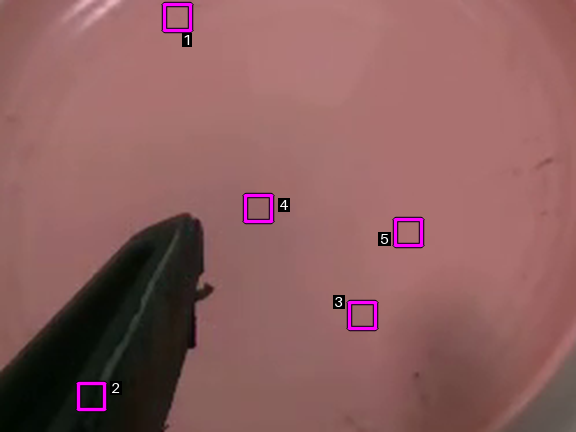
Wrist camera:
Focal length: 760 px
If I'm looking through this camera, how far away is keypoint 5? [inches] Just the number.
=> 7.9
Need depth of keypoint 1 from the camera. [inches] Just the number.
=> 9.3
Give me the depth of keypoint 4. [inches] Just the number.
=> 8.5
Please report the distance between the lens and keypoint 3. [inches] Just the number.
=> 7.6
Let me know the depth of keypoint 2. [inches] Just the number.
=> 3.5
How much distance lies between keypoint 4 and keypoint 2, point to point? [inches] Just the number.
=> 5.1
